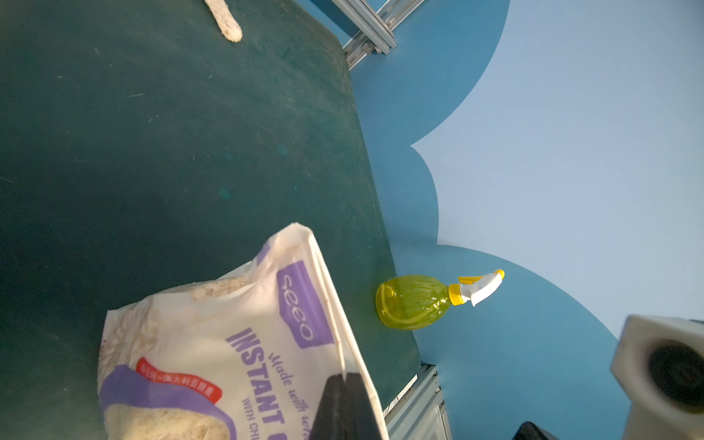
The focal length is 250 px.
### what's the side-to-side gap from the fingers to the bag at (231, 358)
Left: 5.5 centimetres

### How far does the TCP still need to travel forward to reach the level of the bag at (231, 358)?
1.6 centimetres

